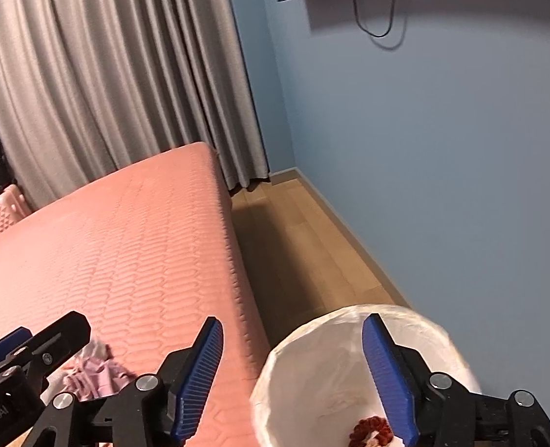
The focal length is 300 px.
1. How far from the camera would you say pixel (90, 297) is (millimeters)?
521 millimeters
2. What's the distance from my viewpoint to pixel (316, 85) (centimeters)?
107 centimeters
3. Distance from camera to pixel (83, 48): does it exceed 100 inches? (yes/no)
No
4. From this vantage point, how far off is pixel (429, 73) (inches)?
19 inches
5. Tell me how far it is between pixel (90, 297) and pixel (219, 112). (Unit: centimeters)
131 centimeters
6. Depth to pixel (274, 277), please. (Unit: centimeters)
121 centimeters
